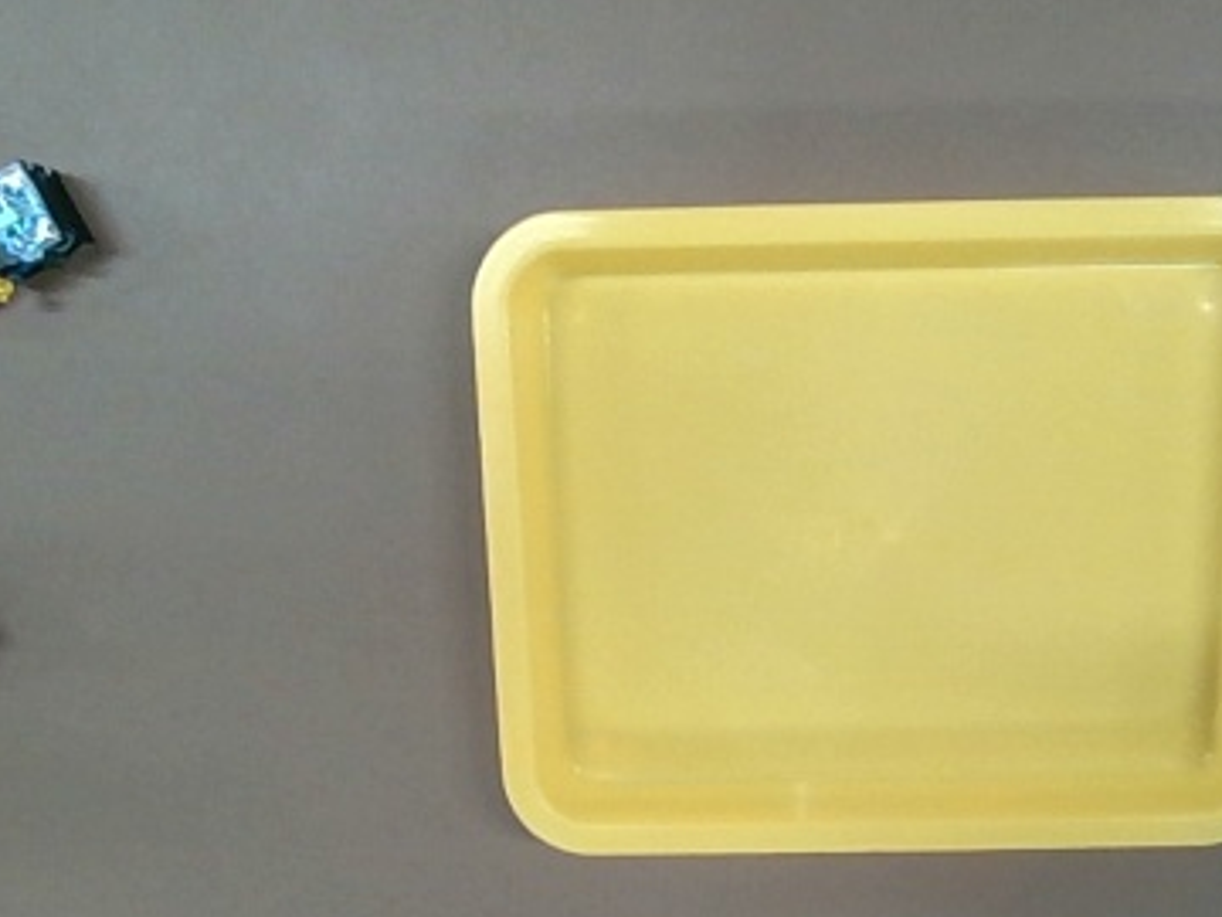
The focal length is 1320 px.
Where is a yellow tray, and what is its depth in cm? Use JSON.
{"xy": [897, 511], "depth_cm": 55.0}
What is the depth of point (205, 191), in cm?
53.3
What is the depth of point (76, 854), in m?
0.60
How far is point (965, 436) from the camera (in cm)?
54.3
